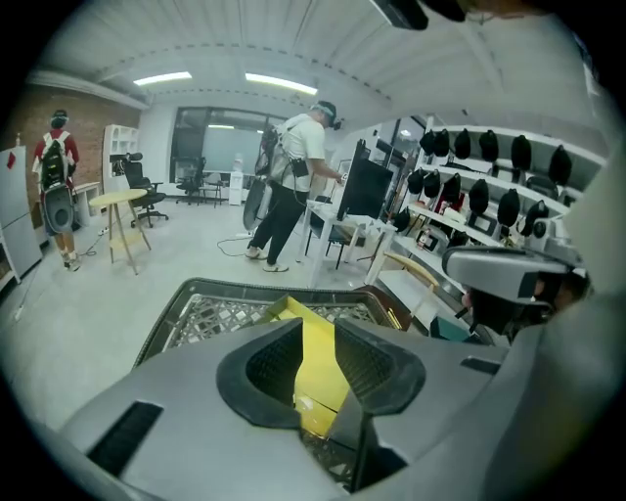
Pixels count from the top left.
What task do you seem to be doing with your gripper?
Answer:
Handling a yellow item at a crate
how far away is the person at column 299, row 186 from the camera in this shot
No need to be exact.
Answer:
1.1 m
Camera-to-spot at column 202, row 161 range? No need to be exact.
Answer:
2.8 m
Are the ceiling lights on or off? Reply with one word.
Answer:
On
How far away does the spot at column 199, row 176 sit from the point where this was shot? No need to be exact.
Answer:
2.8 m
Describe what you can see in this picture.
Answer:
A gripper is over a dark plastic crate with a yellow item in it, in a bright white room where two people wearing backpacks and headgear stand near tables, with shelves of dark objects on the right.
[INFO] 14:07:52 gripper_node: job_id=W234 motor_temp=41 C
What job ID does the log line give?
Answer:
W234
